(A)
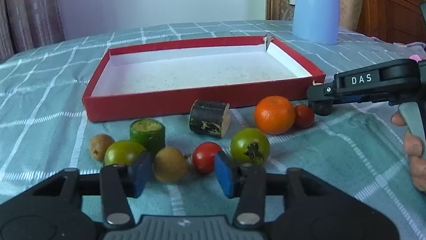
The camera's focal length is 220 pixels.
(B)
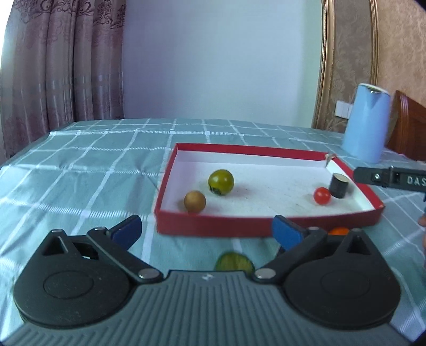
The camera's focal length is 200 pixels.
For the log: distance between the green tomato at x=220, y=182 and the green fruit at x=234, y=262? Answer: 5.0 in
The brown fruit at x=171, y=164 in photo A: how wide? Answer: 1.1 in
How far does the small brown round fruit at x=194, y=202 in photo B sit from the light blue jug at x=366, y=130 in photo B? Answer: 22.0 in
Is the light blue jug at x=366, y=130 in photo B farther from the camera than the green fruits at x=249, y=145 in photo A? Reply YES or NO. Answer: YES
